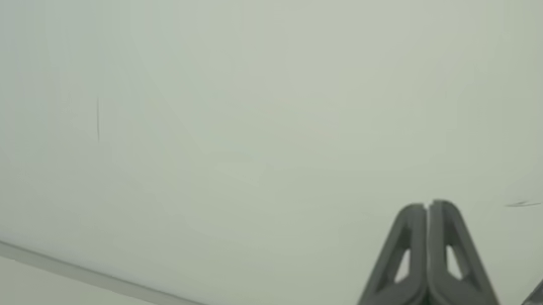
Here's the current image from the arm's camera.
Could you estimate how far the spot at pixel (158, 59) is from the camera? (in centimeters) 82.6 centimeters.
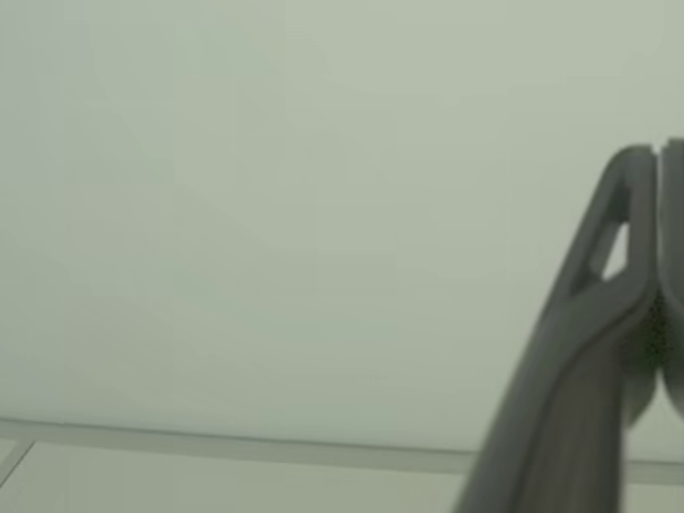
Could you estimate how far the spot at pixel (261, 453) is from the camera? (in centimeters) 115.3 centimeters.
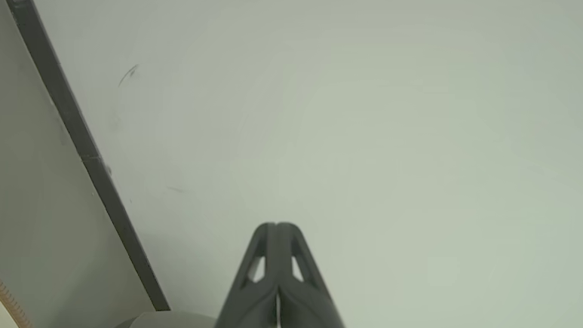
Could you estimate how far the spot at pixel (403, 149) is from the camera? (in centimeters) 47.3 centimeters.
